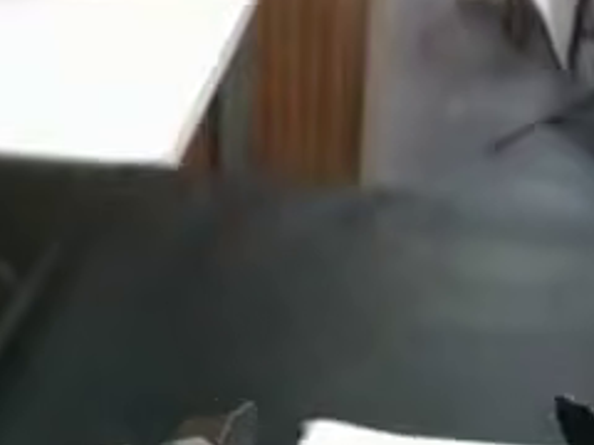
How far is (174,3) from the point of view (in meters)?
0.776

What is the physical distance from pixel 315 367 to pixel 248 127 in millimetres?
761

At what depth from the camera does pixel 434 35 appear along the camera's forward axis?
129.52 inches

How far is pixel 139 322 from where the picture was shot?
1.197 feet

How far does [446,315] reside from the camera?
14.67 inches

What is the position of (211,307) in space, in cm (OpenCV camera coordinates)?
(-3.8, 3.9, 37.4)

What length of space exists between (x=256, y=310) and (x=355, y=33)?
589 mm

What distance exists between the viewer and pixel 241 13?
0.774 metres

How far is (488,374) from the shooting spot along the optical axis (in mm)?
341

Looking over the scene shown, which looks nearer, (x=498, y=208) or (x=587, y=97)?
(x=498, y=208)

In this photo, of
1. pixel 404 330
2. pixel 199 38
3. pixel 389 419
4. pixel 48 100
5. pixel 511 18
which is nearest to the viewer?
pixel 389 419

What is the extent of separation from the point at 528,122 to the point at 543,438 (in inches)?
94.09

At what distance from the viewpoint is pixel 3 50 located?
2.133 feet

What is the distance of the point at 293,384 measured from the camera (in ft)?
1.092

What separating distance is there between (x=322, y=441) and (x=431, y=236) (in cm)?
15.6

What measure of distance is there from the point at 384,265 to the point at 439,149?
2022 millimetres

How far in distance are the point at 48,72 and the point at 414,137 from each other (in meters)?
1.910

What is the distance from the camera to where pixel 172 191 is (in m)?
0.459

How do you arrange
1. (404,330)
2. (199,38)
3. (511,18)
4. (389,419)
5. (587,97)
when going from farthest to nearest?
(511,18) → (587,97) → (199,38) → (404,330) → (389,419)

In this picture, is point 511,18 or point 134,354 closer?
point 134,354

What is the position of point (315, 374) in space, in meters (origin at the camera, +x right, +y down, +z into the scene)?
(0.008, 0.063, 0.339)

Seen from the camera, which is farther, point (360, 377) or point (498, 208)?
point (498, 208)

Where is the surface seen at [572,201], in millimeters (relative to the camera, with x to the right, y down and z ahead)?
(743, -56, 2125)
